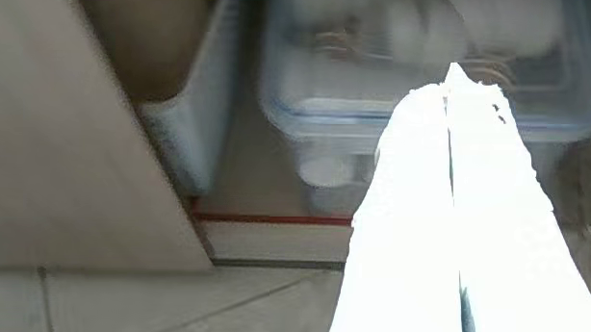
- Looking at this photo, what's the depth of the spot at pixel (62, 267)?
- ~0.75m
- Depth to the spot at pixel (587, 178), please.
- ~0.60m
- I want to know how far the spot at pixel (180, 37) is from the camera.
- ~0.60m
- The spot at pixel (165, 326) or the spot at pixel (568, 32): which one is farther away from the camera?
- the spot at pixel (165, 326)
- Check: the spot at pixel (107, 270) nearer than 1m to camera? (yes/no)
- yes
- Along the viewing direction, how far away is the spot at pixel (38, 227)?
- ~0.64m
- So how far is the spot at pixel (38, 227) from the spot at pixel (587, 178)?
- ~0.55m
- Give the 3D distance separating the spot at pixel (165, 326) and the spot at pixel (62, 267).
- ~0.13m
